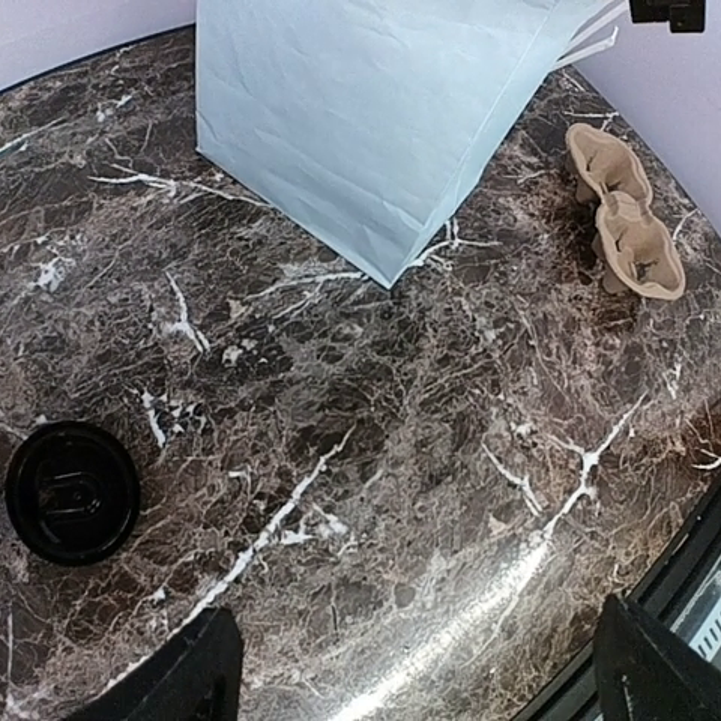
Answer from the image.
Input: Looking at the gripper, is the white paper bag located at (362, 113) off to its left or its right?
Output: Left
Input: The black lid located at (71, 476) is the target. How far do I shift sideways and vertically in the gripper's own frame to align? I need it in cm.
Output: 21.5 centimetres left and 8.9 centimetres down
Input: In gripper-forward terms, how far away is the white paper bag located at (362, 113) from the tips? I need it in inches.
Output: 9.7 inches
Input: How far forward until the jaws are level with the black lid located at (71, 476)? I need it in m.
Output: 0.155 metres
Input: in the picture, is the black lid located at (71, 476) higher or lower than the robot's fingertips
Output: Higher
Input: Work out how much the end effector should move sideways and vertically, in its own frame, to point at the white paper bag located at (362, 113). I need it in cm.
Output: 3.0 centimetres left and 10.7 centimetres up
